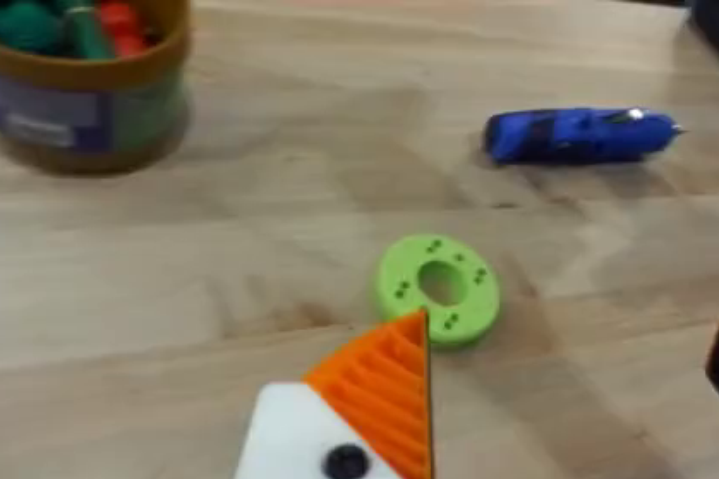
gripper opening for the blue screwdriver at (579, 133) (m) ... 0.05
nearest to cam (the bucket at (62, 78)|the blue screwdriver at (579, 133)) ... bucket
